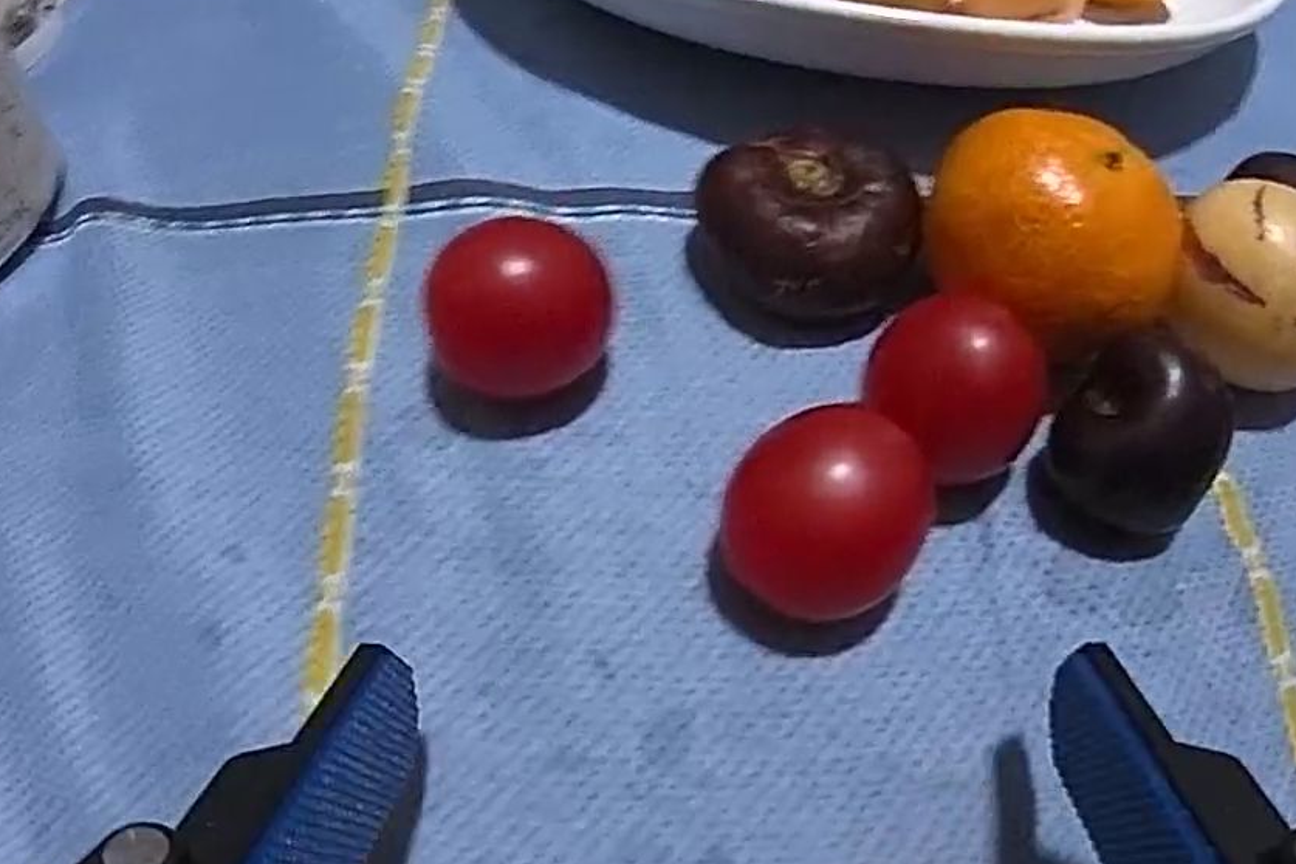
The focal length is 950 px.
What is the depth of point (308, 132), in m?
0.203
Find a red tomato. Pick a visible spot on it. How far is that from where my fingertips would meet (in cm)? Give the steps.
Where the fingertips would meet: at (728, 660), depth: about 13.1 cm
Red tomato: at (826, 513), depth: about 12.7 cm
Ahead = object depth - fingertip depth = 12.7 - 13.1 = -0.4 cm
Right of the fingertips: about 1.3 cm
Down from the fingertips: about -2.1 cm
Total distance = sqrt(ahead^2 + right^2 + down^2) = sqrt((-0.4)^2 + 1.3^2 + (-2.1)^2) = 2.5 cm
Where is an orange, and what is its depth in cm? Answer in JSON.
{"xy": [1050, 219], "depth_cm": 14.4}
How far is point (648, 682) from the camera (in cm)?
13.6
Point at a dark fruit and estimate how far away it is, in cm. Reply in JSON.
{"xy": [1135, 443], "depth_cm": 13.7}
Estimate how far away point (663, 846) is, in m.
0.122
